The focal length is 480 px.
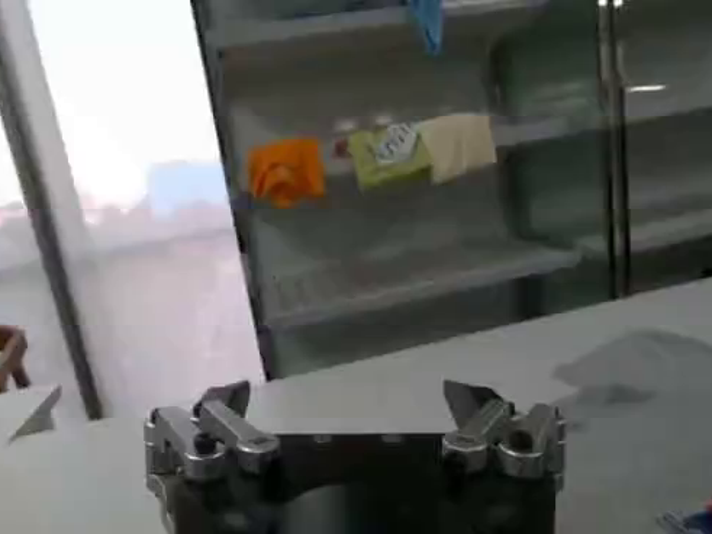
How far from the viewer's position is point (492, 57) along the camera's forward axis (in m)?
1.63

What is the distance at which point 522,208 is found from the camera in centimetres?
166.7

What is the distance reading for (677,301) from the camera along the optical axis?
30.50 inches

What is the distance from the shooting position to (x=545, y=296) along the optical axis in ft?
5.52

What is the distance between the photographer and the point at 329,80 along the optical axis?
60.99 inches

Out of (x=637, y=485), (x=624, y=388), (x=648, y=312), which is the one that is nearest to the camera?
(x=637, y=485)

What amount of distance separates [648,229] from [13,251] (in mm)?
2132

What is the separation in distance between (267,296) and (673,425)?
1.09 metres

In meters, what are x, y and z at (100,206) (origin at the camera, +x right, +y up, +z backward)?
(-0.913, 0.216, -1.642)

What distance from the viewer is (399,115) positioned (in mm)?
1622

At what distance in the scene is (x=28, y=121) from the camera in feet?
5.12

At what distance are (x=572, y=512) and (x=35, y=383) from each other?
194.0 centimetres

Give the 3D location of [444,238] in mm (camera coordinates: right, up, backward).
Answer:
(302, 98, -1692)

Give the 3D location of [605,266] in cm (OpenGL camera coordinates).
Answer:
(66.7, 0.2, -133.6)

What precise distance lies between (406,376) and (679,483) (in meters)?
0.32

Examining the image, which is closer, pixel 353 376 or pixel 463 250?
pixel 353 376

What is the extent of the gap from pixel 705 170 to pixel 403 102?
1185 millimetres

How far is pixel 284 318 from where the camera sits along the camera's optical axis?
3.974ft

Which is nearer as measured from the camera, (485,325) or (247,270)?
(247,270)

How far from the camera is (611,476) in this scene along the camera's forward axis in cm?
41.0

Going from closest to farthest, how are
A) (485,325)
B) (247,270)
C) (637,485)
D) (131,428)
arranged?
(637,485) < (131,428) < (247,270) < (485,325)

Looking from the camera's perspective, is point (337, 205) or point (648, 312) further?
point (337, 205)

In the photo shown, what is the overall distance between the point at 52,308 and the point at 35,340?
14.3 cm
